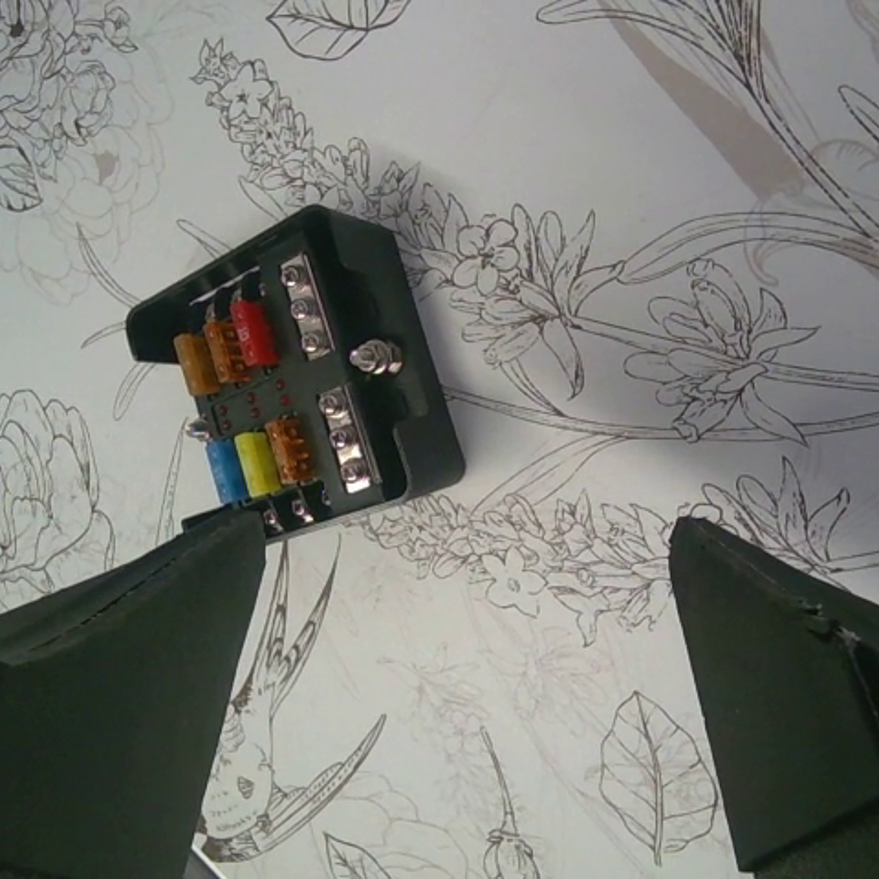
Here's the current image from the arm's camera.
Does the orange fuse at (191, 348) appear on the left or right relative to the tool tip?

left

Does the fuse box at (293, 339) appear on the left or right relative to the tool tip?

left

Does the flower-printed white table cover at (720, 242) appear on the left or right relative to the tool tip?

right

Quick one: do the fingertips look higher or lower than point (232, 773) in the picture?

higher

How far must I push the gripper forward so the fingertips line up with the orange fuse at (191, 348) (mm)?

82 mm

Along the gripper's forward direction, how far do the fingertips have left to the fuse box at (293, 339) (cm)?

7.8 cm

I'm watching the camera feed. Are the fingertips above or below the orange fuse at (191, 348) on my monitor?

below

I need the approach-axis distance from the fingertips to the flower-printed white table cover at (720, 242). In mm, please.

74 mm

